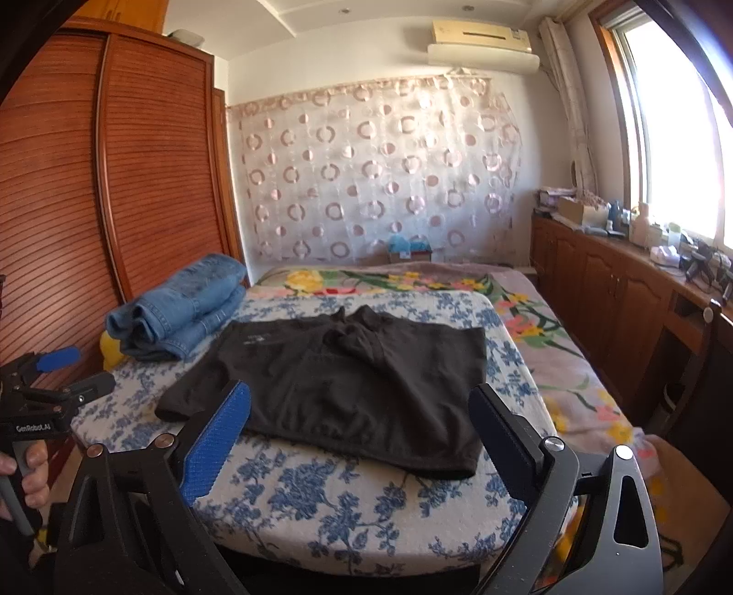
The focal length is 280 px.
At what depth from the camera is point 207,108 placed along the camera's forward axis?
105.7 centimetres

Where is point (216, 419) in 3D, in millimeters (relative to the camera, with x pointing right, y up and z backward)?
(-47, -38, -79)

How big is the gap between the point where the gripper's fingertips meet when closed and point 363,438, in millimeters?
147

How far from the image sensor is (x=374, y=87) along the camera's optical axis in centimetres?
168.9

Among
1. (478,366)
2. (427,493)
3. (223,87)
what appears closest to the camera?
(427,493)

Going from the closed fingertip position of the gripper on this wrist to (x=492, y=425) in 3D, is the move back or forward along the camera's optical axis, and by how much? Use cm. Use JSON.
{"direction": "back", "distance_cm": 4.7}

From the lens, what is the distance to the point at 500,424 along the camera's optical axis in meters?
0.08

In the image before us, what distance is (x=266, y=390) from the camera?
0.32 m

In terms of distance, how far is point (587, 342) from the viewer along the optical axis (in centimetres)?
118.8

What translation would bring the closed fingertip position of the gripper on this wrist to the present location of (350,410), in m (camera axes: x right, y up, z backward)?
(-0.009, -0.074, -0.149)

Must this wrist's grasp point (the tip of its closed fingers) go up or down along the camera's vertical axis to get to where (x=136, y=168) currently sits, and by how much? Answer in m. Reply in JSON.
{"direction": "up", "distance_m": 0.555}

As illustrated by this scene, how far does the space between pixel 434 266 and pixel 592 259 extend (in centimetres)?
93.1

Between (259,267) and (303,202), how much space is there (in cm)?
73.3

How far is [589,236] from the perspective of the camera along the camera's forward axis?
1.14m

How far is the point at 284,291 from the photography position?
136.8cm

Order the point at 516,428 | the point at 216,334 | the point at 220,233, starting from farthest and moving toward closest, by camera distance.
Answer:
the point at 220,233, the point at 216,334, the point at 516,428

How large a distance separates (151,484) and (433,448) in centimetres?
22.9

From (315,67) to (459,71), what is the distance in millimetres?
1146

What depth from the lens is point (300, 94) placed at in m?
1.78

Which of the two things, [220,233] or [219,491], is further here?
[220,233]

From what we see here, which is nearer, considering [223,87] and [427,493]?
[427,493]

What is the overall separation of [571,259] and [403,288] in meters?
1.13

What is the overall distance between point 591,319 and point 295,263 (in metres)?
2.23

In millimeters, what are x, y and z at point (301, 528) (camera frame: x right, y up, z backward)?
(-45, -178, -167)

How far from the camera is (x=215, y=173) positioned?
122.5cm

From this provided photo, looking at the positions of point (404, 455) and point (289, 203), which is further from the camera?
point (289, 203)

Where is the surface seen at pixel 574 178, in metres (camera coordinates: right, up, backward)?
(1.711, 0.991, -1.590)
